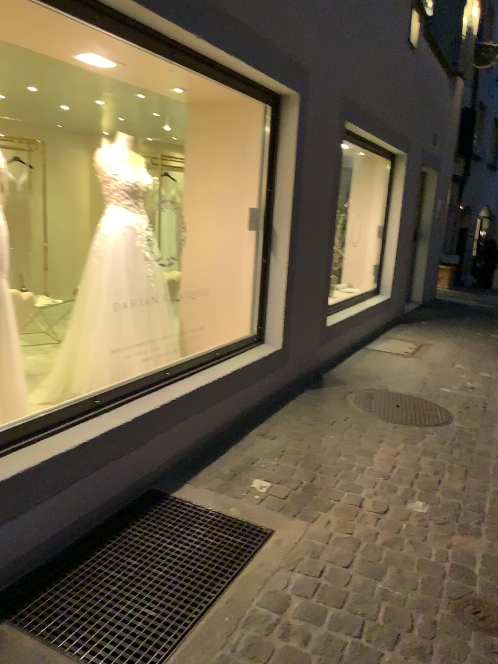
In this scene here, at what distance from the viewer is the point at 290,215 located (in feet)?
12.3

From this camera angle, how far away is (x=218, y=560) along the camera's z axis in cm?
209

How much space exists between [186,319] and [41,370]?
1.07m

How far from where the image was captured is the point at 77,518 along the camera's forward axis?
7.23 feet

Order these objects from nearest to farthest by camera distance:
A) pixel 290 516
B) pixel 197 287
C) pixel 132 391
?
pixel 290 516 → pixel 132 391 → pixel 197 287

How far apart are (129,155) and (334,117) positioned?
1660 millimetres

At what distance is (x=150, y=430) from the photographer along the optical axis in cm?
260

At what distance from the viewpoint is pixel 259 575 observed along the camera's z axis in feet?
6.63

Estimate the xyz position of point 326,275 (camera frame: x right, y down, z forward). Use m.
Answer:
(0.63, -0.40, 4.39)

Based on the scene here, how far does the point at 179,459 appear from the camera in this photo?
9.37 feet

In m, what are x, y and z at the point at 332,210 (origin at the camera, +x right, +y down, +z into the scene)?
(0.66, -0.90, 4.33)

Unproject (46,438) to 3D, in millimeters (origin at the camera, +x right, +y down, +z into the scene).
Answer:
(-768, 434, 2096)

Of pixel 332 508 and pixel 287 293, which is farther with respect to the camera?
pixel 287 293

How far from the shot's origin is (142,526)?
7.50ft

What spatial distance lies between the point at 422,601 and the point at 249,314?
2.38 m

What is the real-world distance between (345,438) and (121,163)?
85.3 inches

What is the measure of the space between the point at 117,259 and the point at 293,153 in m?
1.36

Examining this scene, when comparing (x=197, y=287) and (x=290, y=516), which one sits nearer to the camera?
(x=290, y=516)

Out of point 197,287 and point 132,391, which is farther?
point 197,287

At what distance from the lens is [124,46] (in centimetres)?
241

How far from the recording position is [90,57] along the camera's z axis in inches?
104

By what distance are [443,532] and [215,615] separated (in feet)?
3.57

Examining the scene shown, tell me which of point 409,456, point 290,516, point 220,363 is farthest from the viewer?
point 220,363
